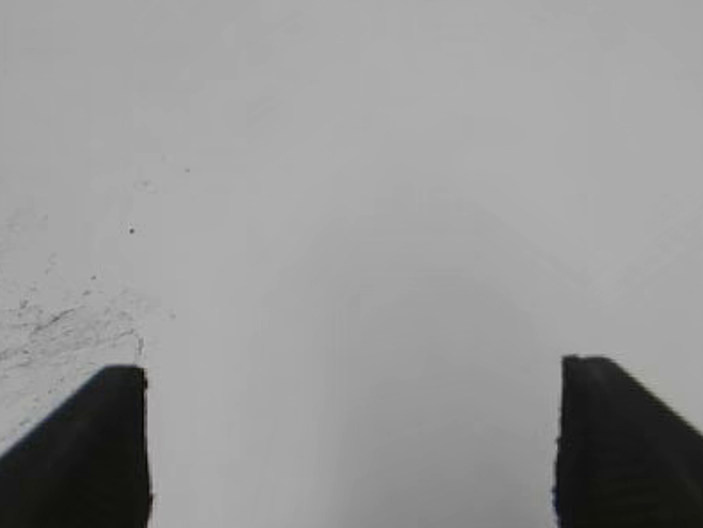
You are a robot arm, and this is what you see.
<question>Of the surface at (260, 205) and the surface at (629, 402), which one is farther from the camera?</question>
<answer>the surface at (260, 205)</answer>
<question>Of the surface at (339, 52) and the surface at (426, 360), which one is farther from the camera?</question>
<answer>the surface at (339, 52)</answer>
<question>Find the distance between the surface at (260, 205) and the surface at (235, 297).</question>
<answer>0.055 meters</answer>
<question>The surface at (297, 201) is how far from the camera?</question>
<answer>0.432 meters</answer>
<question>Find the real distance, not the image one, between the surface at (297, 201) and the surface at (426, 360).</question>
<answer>0.108 meters</answer>
